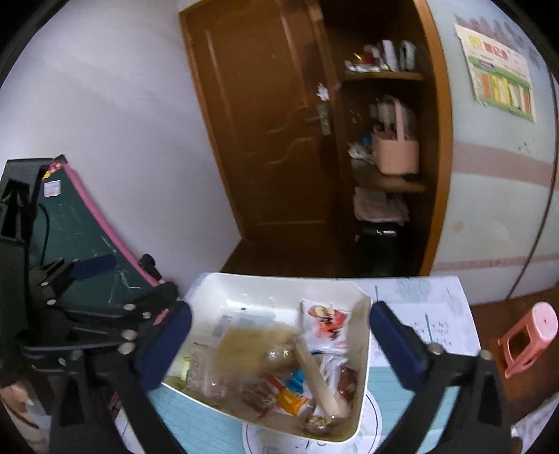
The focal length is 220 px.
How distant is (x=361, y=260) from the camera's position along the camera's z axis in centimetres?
114.5

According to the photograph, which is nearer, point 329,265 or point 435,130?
point 435,130

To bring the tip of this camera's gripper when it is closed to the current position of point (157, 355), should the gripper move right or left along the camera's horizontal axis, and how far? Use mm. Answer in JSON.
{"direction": "left", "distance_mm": 52}

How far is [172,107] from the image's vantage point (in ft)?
3.141

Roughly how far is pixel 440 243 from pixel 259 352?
81.2cm

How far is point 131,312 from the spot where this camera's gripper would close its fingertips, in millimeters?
92

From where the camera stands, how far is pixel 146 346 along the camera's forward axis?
6.5cm

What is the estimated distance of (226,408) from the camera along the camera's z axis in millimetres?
240

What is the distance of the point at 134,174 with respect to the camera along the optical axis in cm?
80.1

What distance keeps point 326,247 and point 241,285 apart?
1295 mm

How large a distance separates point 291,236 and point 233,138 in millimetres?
862

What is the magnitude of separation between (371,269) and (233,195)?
111.5 cm

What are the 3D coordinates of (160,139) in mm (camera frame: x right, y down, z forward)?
(-641, -541, 927)

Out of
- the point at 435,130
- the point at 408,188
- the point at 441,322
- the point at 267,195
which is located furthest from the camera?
the point at 267,195

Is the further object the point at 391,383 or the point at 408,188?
the point at 408,188

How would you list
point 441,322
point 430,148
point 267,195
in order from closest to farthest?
point 441,322 < point 430,148 < point 267,195

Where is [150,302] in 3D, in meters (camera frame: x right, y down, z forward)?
(-0.081, 0.038, 0.111)

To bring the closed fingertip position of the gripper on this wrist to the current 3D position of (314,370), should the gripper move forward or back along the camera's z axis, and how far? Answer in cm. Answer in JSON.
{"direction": "forward", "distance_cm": 11.8}

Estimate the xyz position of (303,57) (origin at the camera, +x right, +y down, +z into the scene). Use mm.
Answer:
(134, -1048, 884)

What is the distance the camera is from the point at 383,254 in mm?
1057

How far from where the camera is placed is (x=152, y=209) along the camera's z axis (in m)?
0.927

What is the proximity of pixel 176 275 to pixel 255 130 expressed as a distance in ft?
3.324

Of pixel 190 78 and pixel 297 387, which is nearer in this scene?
pixel 297 387

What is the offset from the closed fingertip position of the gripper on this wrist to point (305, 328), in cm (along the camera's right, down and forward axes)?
(3.7, 9.4, 16.8)

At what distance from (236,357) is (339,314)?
0.178 m

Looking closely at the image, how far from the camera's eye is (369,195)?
111.3 cm

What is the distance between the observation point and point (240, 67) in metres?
0.993
